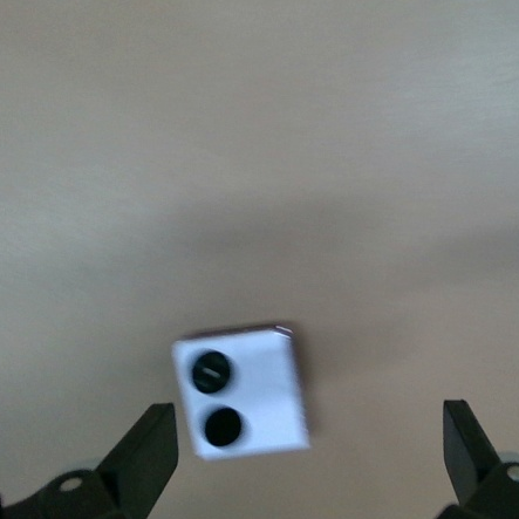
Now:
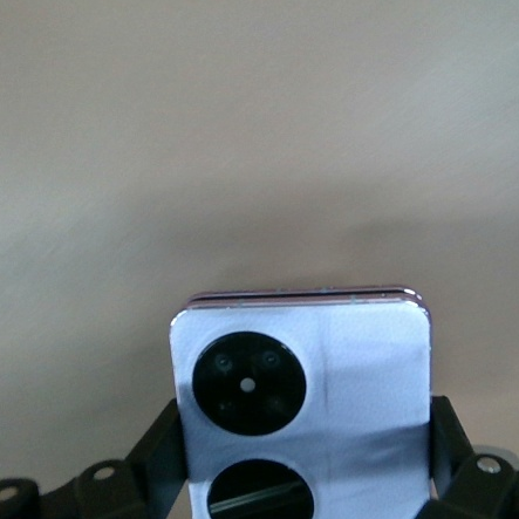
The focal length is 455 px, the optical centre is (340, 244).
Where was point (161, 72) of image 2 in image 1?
[275, 42]
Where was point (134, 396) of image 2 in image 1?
[238, 296]
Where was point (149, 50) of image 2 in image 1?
[267, 26]
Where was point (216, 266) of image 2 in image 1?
[308, 193]
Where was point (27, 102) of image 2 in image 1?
[172, 63]
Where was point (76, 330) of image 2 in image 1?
[196, 242]
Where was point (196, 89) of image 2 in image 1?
[301, 56]
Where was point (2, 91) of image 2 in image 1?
[155, 55]
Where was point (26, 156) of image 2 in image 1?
[168, 104]
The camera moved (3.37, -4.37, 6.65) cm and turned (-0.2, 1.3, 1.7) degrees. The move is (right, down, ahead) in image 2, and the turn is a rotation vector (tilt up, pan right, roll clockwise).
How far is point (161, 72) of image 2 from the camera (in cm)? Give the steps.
Match in image 1: (275, 42)
Lens distortion: small
With the camera's turn undone = (275, 42) rotated by (0.2, -1.3, -1.7) degrees = (258, 42)
Disparity in x = 258 - 161 = 97 px
Pixels from centre = 258 - 340 = -82 px
Depth = (focal length · move right - pixels from centre · move ahead) / disparity = (455 · 3.37 - (-82) · 6.65) / 97 = (1533.35 - (-545.3)) / 97 = 2078.65 / 97 = 21.4 cm
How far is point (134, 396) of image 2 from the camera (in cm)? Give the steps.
Match in image 1: (238, 296)
Lens distortion: small
With the camera's turn undone = (238, 296) rotated by (0.2, -1.3, -1.7) degrees = (229, 298)
Disparity in y = 298 - 396 = -98 px
Pixels from centre = 298 - 244 = 54 px
Depth = (focal length · move down - pixels from centre · move ahead) / disparity = (455 · (-4.37) - 54 · 6.65) / (-98) = (-1988.35 - 359.1) / (-98) = -2347.45 / (-98) = 24.0 cm
